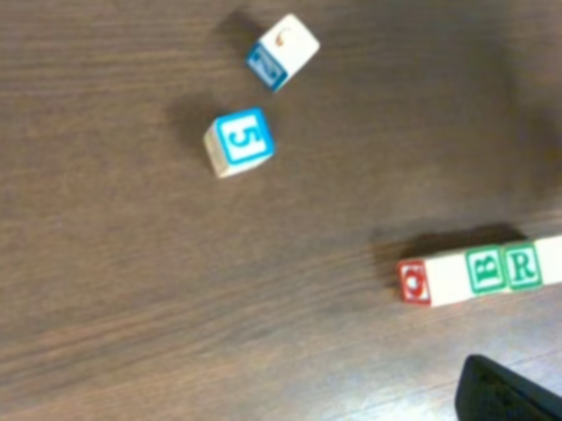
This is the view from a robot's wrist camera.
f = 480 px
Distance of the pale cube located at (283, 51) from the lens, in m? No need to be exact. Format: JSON {"result_m": 0.30}
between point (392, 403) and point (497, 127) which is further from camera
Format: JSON {"result": "point (497, 127)"}
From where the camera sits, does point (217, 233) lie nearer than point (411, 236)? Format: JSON {"result": true}
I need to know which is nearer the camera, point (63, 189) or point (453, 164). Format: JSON {"result": "point (63, 189)"}
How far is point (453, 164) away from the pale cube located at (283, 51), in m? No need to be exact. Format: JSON {"result_m": 0.16}
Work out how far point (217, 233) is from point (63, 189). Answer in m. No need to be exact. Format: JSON {"result_m": 0.10}
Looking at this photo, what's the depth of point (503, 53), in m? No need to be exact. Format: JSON {"result_m": 0.41}
